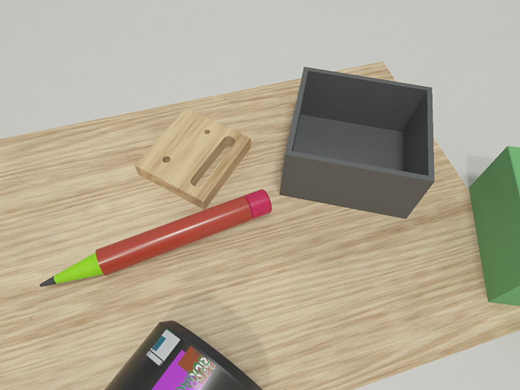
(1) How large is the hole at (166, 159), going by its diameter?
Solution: Approximately 0.6 cm
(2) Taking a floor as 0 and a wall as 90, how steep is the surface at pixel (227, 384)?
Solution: Approximately 24°
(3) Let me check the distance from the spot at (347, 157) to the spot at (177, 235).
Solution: Approximately 13.4 cm
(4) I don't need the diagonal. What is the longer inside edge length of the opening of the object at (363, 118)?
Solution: Approximately 8.0 cm
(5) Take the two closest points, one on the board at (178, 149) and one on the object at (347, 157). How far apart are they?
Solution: Approximately 2.8 cm
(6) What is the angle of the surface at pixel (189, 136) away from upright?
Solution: Approximately 90°
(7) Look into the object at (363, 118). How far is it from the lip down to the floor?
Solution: Approximately 4.4 cm
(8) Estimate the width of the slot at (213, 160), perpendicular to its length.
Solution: Approximately 0.9 cm
